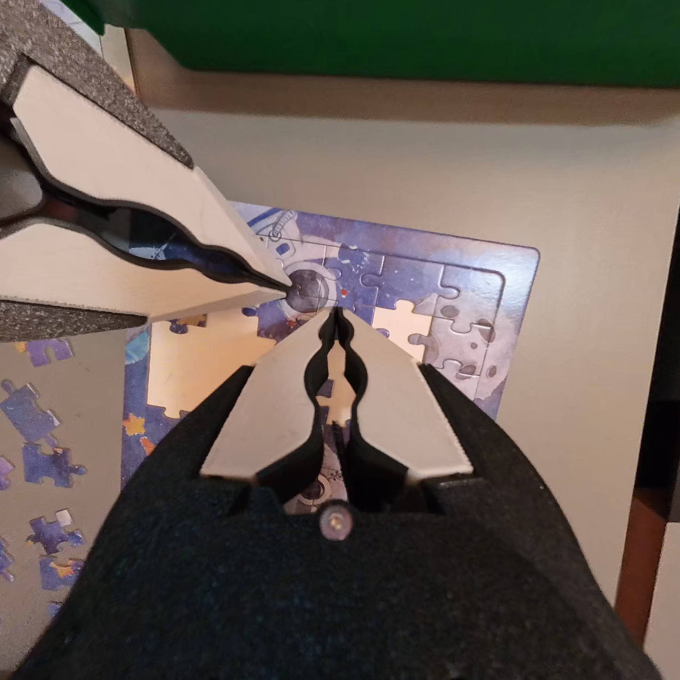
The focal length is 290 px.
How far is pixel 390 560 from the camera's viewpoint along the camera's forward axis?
1.84 inches

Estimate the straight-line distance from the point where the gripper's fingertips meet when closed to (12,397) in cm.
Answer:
21.0

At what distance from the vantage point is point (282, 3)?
9.9 centimetres

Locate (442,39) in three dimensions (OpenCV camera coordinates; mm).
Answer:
(39, -116, 110)

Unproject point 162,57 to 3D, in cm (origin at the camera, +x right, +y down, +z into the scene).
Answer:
(-8.8, -14.0, 14.2)

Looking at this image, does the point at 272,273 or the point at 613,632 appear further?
the point at 272,273

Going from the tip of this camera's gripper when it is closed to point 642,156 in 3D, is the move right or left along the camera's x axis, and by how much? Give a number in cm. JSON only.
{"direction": "right", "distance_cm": 14.3}

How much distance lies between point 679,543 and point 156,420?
31.4 cm

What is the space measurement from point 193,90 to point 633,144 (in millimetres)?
214

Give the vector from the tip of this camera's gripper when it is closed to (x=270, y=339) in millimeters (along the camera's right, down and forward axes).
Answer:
(-38, 15, 9)

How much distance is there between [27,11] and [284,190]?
3.61 inches

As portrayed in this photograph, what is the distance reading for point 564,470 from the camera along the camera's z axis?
16.1cm

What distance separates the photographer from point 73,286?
9.1 centimetres

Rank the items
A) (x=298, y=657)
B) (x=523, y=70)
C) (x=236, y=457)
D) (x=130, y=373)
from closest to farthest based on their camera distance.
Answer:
(x=298, y=657) → (x=236, y=457) → (x=523, y=70) → (x=130, y=373)

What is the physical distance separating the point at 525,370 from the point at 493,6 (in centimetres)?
14.8

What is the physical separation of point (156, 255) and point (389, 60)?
147mm

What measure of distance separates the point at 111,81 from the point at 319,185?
85 mm

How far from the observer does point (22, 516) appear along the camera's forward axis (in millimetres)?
191

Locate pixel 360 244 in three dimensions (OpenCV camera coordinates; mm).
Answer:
(11, -50, 150)

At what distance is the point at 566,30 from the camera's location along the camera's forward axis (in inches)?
4.01

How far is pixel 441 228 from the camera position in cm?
14.6

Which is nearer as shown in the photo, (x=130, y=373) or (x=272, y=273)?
(x=272, y=273)

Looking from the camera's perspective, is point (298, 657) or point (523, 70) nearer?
point (298, 657)

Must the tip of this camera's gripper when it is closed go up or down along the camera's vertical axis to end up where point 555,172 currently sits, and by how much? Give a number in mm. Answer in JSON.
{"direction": "up", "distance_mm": 66}

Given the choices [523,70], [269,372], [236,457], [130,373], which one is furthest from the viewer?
[130,373]

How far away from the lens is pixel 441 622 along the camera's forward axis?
0.133 ft

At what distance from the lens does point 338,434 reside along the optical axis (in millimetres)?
167
